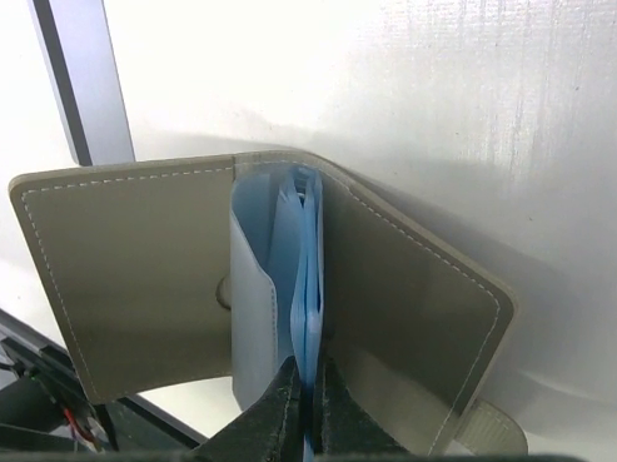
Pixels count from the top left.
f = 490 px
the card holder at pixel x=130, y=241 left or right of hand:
Left.
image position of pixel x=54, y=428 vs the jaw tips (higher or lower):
Lower.
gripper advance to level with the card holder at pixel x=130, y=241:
31 millimeters.
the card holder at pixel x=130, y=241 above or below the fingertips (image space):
Above.
